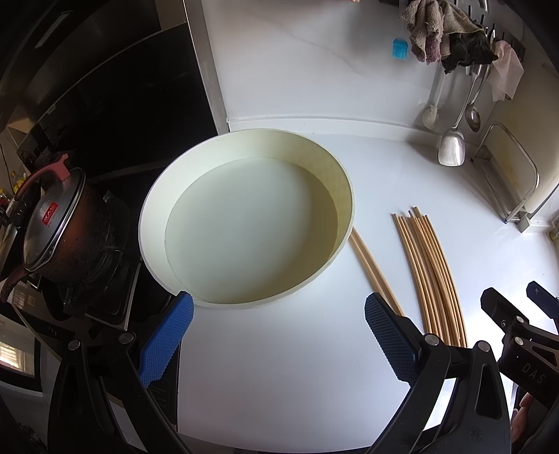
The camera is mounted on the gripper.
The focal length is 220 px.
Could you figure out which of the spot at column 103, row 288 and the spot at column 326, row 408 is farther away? The spot at column 103, row 288.
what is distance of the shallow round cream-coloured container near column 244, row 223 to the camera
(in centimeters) 29.7 centimeters.
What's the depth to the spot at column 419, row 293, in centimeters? 24.9 centimeters.
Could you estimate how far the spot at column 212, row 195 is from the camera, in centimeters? 33.1 centimeters.
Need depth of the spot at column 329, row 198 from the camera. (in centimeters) 31.2 centimeters.
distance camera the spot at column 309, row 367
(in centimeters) 21.8 centimeters.
